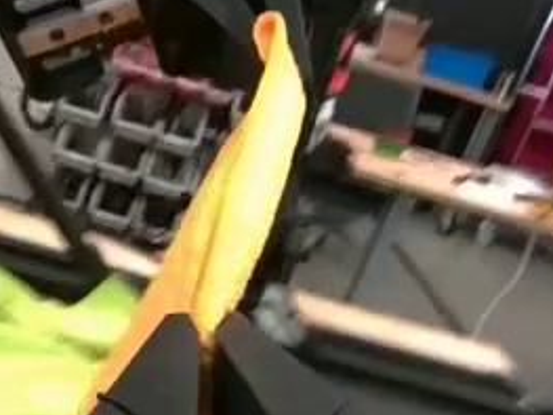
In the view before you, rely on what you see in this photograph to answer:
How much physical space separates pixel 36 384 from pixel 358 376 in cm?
35.5

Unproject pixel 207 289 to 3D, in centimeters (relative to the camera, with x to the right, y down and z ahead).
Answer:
(-1.1, 1.3, 10.9)

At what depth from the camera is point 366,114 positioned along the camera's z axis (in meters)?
3.172

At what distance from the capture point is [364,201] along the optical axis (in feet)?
9.688

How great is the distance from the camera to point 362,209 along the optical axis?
2956 mm

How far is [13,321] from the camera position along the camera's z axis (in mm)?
573

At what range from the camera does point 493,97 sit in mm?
4326

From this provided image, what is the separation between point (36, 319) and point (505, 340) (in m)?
2.790

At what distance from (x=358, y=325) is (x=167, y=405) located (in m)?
0.770

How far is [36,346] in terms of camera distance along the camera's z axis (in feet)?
1.788

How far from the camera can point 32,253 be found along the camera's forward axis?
27.08 inches

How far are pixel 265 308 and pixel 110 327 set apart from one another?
17.1 centimetres

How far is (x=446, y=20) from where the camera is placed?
4.341 metres

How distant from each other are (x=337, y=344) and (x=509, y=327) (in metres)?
2.676

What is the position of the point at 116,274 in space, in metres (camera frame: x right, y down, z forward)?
(-0.167, 0.070, 0.693)

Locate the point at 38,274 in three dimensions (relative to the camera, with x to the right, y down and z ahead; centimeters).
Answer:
(-24.1, 6.8, 65.9)

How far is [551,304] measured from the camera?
3.768 metres
